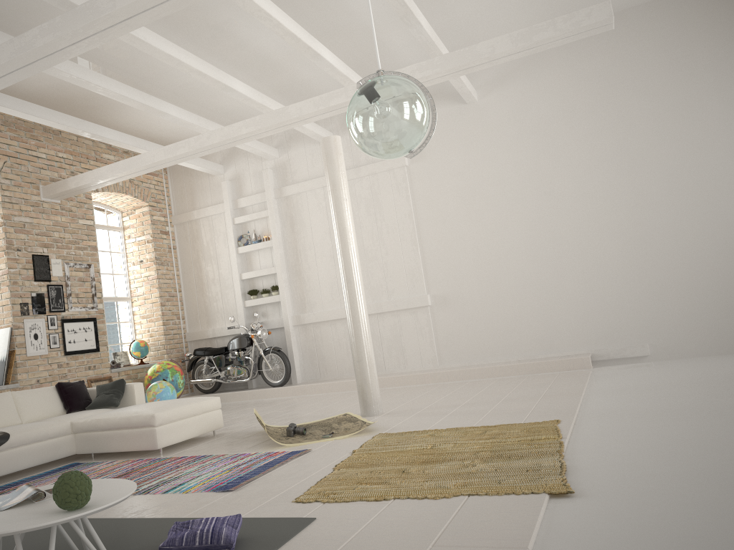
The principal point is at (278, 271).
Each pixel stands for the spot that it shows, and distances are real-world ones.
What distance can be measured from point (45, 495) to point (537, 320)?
7864 millimetres

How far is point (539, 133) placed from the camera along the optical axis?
926cm

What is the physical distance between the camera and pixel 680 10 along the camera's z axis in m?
8.48

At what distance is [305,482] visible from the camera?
4.14 meters

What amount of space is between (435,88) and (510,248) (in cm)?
277

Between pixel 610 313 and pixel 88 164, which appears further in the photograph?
pixel 88 164

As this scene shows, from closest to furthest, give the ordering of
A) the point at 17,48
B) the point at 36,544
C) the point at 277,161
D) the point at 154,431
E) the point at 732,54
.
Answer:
1. the point at 36,544
2. the point at 17,48
3. the point at 154,431
4. the point at 732,54
5. the point at 277,161

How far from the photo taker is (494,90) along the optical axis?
9.57 m

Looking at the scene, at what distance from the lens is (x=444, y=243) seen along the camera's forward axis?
9844 mm

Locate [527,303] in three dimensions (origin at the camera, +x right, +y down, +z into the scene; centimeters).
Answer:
(361, 46, 926)

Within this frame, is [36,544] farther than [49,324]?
No

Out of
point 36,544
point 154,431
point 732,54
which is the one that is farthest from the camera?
point 732,54

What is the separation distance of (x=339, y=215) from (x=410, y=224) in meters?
3.37

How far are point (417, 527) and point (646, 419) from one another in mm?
2796

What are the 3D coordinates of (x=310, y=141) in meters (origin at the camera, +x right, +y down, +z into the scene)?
(0.53, -2.24, 10.96)

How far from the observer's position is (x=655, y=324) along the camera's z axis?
851 cm

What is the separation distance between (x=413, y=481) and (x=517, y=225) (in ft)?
21.4

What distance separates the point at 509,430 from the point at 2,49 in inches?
200

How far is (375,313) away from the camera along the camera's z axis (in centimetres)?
1024

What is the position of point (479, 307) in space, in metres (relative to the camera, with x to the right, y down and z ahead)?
(3.00, 0.54, 9.57)

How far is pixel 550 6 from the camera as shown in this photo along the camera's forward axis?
8.39 metres

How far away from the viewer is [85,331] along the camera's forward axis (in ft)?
32.0

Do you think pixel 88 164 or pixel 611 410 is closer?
pixel 611 410
